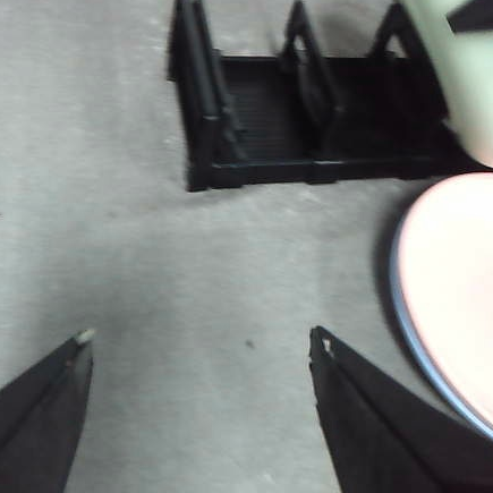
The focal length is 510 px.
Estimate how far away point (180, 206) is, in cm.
36.1
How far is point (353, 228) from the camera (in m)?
0.377
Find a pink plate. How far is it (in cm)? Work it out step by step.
Position in the image: (474, 246)
Opposite edges: (473, 173), (473, 423)
Size in pixels = 423 - 173 = 250 px
True size: about 17.4 cm
Depth = focal length * true size / size in pixels = 510 * 17.4 / 250 = 35.5 cm
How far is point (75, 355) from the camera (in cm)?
10.7
